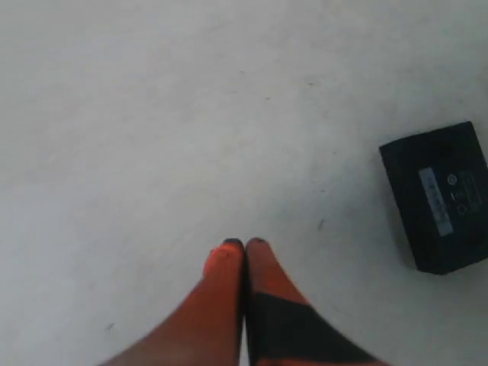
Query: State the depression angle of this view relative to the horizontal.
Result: 77 degrees
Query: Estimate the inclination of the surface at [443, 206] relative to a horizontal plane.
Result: 5 degrees
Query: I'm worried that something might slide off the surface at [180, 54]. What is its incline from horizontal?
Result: 0 degrees
